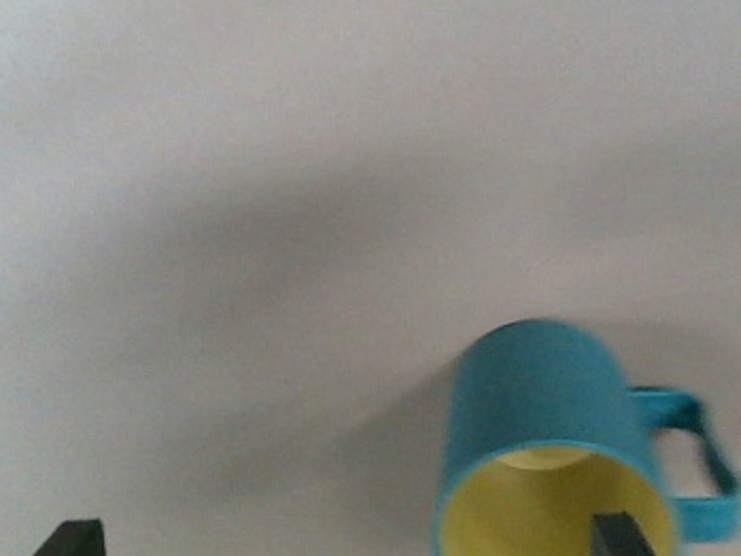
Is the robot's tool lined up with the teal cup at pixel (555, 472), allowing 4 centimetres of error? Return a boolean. false
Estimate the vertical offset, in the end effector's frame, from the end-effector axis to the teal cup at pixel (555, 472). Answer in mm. You'd move 58 millimetres down.
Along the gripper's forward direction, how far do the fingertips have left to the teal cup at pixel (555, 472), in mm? 158 millimetres or so.
